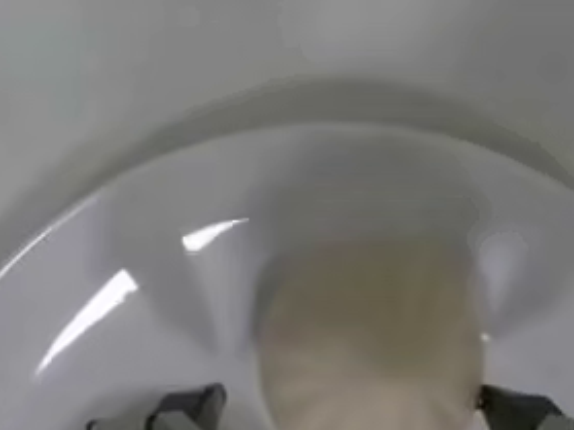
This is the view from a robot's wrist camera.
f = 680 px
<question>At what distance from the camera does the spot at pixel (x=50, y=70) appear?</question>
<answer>About 25.9 cm.</answer>
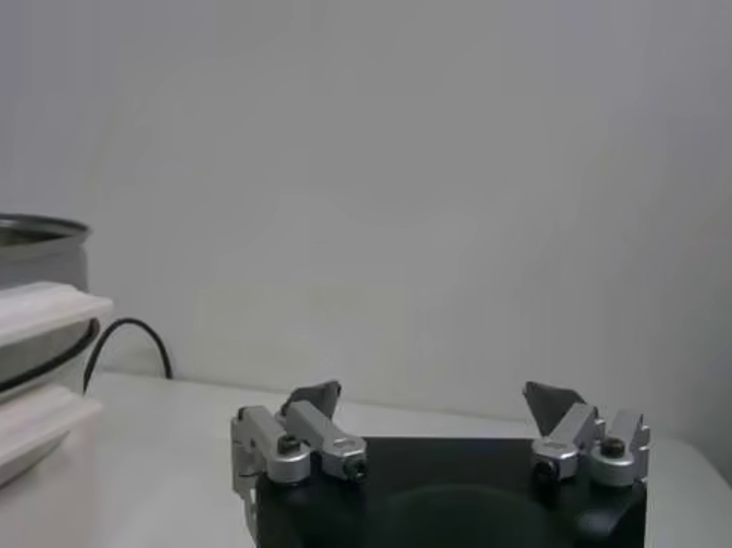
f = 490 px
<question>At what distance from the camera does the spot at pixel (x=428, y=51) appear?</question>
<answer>About 51.2 cm.</answer>
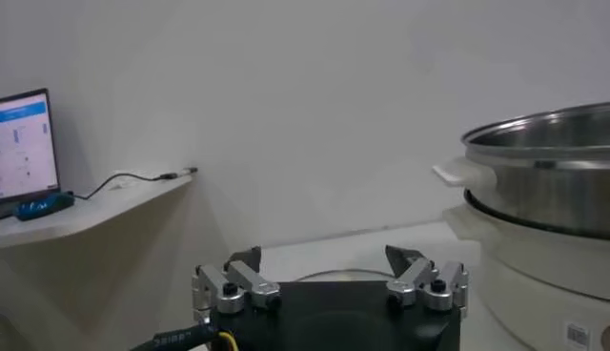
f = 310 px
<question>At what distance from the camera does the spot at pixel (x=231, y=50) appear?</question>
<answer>About 67.0 cm.</answer>
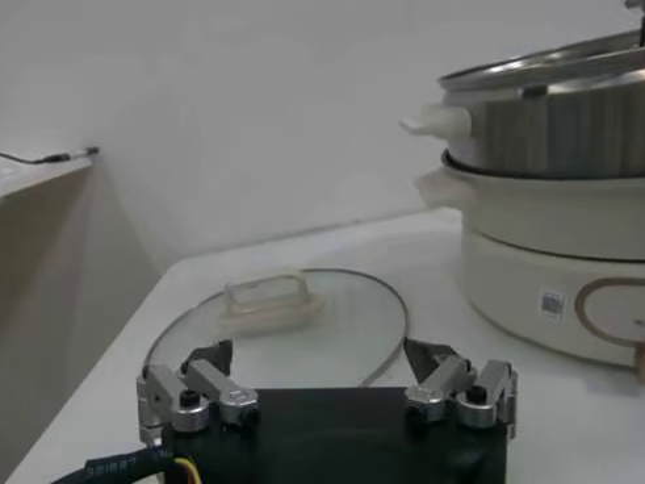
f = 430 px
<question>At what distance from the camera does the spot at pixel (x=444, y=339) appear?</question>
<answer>About 40.6 cm.</answer>
